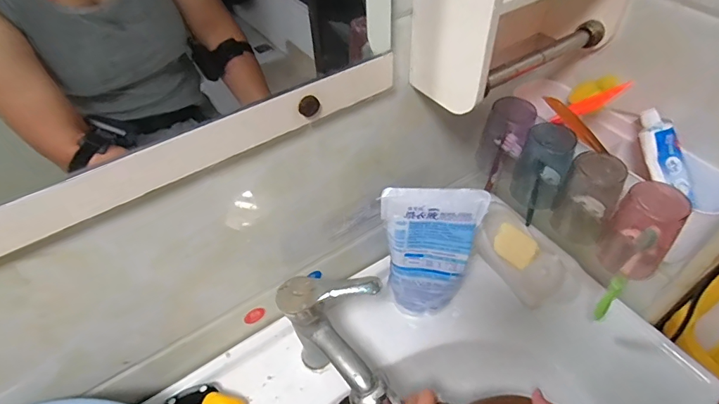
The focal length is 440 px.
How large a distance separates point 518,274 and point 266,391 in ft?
1.285

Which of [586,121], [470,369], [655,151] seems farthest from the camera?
[470,369]

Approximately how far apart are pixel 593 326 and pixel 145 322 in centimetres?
59.7

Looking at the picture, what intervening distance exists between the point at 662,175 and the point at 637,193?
70 mm

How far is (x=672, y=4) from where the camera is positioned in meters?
0.443

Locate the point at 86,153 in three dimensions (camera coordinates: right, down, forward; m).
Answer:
(-0.414, -0.073, 0.662)

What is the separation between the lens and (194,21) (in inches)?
32.38

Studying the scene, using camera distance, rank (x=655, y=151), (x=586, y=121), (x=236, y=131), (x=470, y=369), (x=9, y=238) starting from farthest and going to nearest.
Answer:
(x=470, y=369), (x=586, y=121), (x=655, y=151), (x=236, y=131), (x=9, y=238)

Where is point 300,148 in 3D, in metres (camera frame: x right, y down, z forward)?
(-0.061, -0.055, 0.452)

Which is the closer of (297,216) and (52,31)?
(297,216)

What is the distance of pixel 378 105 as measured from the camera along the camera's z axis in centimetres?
48.6

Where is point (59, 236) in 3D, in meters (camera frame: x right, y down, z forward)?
(-0.237, 0.027, 0.346)

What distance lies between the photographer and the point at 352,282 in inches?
18.57

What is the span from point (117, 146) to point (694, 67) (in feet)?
2.551

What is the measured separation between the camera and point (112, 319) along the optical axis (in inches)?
18.07

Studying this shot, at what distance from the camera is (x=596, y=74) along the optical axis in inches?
21.57

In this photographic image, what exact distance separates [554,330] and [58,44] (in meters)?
0.852

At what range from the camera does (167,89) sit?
0.874m

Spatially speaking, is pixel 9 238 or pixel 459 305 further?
pixel 459 305

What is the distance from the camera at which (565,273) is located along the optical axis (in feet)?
2.133

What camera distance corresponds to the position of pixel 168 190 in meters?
0.384

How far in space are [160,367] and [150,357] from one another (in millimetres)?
23
